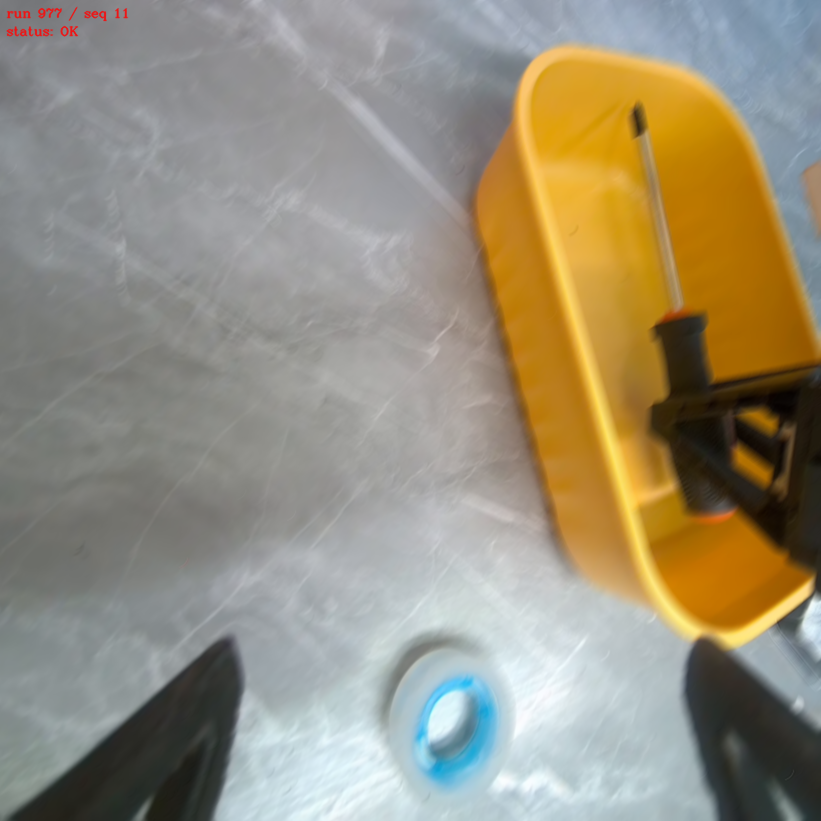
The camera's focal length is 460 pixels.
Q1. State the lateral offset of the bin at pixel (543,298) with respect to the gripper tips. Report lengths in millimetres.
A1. right: 33

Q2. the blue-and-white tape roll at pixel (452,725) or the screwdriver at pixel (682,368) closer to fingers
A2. blue-and-white tape roll

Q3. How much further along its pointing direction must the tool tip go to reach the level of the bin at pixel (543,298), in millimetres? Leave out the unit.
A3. 134

